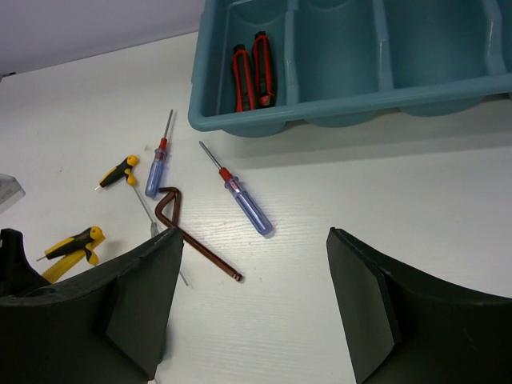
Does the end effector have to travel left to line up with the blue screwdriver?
yep
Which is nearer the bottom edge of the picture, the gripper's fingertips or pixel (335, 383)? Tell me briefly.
Pixel (335, 383) is closer to the bottom edge than the gripper's fingertips.
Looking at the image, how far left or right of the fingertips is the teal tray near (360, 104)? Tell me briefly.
Something like 12 centimeters right.
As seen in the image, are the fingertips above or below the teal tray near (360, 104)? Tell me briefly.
The fingertips appear below the teal tray near (360, 104) in the image.
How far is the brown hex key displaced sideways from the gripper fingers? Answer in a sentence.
That's 7 centimeters left.
